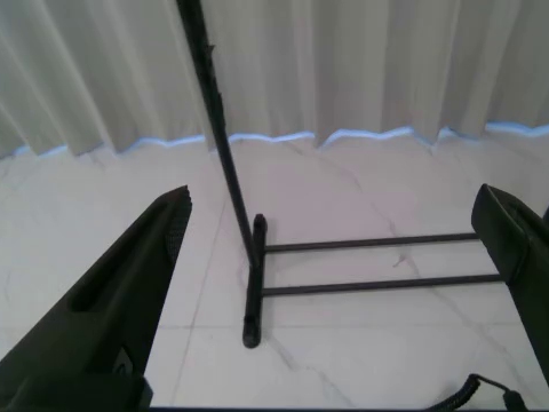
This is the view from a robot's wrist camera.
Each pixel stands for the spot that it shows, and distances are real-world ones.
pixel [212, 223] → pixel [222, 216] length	4.0 cm
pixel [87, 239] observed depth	119.2 cm
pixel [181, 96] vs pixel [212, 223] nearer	pixel [212, 223]
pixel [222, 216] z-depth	118.8 cm
